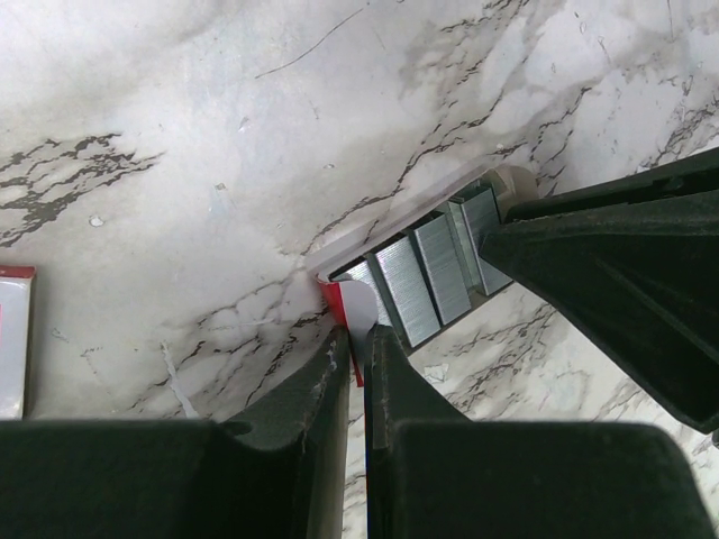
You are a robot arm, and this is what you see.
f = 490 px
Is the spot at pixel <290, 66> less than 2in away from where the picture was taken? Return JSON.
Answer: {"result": false}
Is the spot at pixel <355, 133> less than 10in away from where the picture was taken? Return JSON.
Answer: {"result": true}
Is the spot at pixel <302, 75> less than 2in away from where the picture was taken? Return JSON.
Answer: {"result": false}
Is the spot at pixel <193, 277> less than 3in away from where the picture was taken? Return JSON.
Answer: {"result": false}
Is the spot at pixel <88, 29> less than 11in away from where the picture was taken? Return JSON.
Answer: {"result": true}
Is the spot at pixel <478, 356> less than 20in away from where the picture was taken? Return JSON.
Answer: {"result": true}
